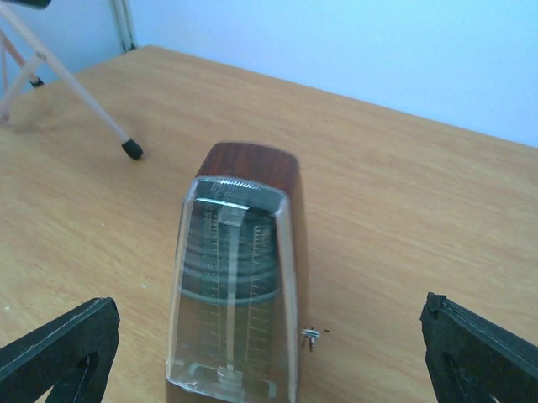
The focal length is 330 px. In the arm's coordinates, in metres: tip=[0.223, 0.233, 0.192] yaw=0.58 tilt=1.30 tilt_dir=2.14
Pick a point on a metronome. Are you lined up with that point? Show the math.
Metronome: pixel (239, 327)
Going straight down, the gripper lands: below the image
Offset right in the image ≈ -0.011 m
Offset up in the image ≈ 0.029 m
Image right, in the arm's axes = (cos(yaw), sin(yaw)) = (cos(0.58), sin(0.58)) = (0.836, 0.548)
Image up, in the arm's axes = (-sin(yaw), cos(yaw)) = (-0.548, 0.836)
Move = offset right × image right + offset up × image up = -0.011 × (0.836, 0.548) + 0.029 × (-0.548, 0.836) = (-0.025, 0.018) m
New position = tip + move = (0.223, 0.233) + (-0.025, 0.018) = (0.198, 0.251) m
Distance to move = √((-0.025)² + 0.018²) = 0.031 m
Lined up (within 0.02 m)? 0.031 ≥ 0.02, so no
